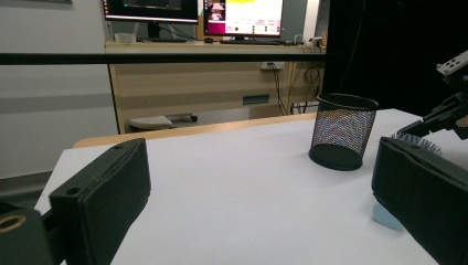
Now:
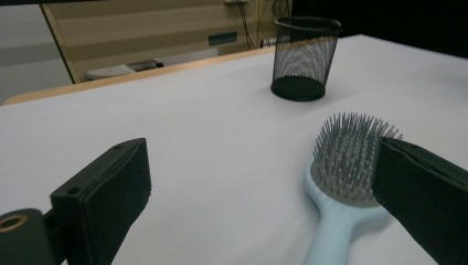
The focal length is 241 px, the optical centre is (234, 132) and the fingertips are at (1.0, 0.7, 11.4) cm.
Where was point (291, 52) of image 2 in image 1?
[331, 124]
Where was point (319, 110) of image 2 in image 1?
[357, 181]
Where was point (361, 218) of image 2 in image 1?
out of view
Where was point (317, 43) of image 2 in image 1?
[355, 118]
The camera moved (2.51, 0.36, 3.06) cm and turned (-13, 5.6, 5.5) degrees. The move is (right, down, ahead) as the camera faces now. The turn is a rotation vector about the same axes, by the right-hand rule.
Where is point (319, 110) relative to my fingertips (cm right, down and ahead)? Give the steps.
Match in image 1: (357, 181)
Lens distortion: small
Without the rotation = (357, 181) rotated by (13, -5.6, -5.5) degrees = (328, 115)
Shift in x = 328 - 319 = 9 px, too small to triangulate
Depth by eye ~ 31.8 cm
Right of the camera = (x - centre x) * depth / focal length = (319 - 234) * 31.8 / 241 = 11.2 cm
Down from the camera = (y - centre y) * depth / focal length = (110 - 132) * 31.8 / 241 = -2.9 cm
Offset = (right, down, depth) - fingertips = (11.2, -2.9, 31.8) - (1.0, 0.7, 11.4) = (10.2, -3.6, 20.4) cm
Between the fingers? no
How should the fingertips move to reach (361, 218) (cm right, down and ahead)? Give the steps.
Match in image 1: out of view, so can't triangulate
Depth by eye ~ 16.8 cm
Right of the camera = (x - centre x) * depth / focal length = (361 - 234) * 16.8 / 241 = 8.9 cm
Down from the camera = (y - centre y) * depth / focal length = (218 - 132) * 16.8 / 241 = 6.0 cm
Offset = (right, down, depth) - fingertips = (8.9, 6.0, 16.8) - (1.0, 0.7, 11.4) = (7.9, 5.3, 5.4) cm
Between the fingers? no
